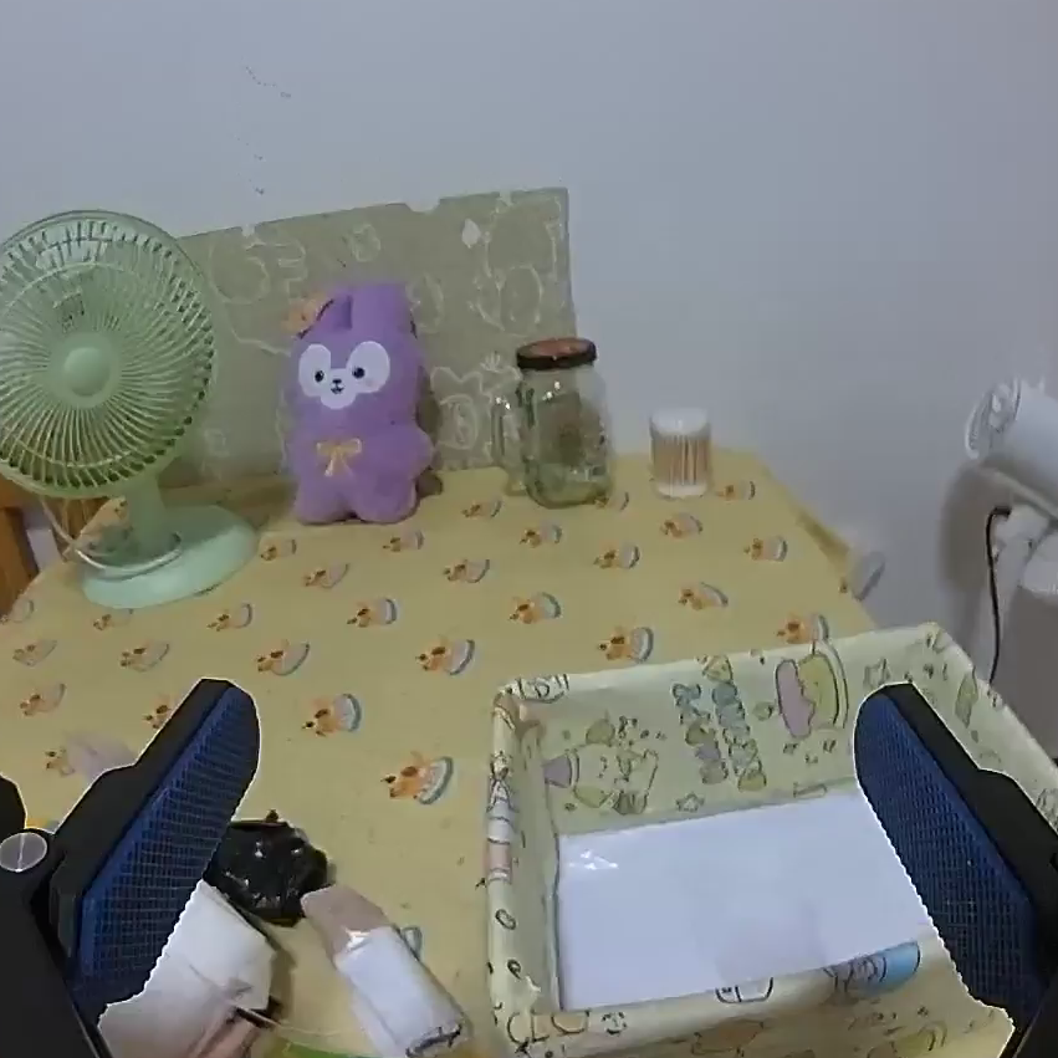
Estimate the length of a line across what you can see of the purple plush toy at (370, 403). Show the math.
Actual size ≈ 11.3 cm
Opposite edges: (295, 413), (417, 398)
Size in pixels = √((417 - 295)² + (413 - 398)²) = 123 px
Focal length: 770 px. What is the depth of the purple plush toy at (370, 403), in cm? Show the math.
Distance from the camera = focal length × actual size / size in pixels = 770 × 11.3 / 123 = 70.7 cm
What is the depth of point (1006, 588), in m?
0.737
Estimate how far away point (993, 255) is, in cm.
73.8
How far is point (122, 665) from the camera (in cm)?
48.7
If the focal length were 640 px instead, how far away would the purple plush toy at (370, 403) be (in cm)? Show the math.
Distance from the camera = focal length × actual size / size in pixels = 640 × 11.3 / 123 = 58.8 cm
